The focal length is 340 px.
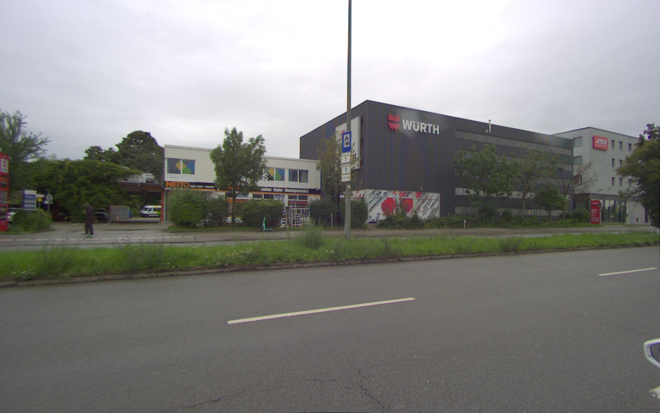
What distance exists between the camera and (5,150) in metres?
20.5

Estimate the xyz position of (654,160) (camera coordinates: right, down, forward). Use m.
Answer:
(18.41, -2.68, 19.36)

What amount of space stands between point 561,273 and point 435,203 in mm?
31885

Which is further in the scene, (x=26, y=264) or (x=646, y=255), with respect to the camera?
(x=646, y=255)

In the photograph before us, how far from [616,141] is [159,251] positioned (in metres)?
77.5

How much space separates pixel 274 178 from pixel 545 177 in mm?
38066

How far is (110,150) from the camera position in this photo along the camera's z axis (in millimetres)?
74768

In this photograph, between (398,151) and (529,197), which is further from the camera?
(529,197)

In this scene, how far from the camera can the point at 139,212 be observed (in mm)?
73792

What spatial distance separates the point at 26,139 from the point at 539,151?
4825 centimetres

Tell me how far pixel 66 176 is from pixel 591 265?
138 ft

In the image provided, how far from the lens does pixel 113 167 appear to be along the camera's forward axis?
35.9 m

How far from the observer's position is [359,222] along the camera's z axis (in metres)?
29.7

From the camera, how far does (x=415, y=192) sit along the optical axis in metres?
37.5

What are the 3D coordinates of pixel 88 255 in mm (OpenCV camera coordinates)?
(-4836, 885, 6713)

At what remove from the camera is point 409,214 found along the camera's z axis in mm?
32579

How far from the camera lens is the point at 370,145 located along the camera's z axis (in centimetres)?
3488

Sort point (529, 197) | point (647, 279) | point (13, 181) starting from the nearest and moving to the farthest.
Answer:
point (647, 279), point (13, 181), point (529, 197)

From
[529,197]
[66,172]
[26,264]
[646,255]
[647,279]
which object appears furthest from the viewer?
[529,197]

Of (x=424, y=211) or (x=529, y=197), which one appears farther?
(x=529, y=197)

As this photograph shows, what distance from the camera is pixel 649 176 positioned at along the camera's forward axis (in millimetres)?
19221

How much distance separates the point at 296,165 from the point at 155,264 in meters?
36.8

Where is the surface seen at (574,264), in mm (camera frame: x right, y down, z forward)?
(6570, 1439, 9194)
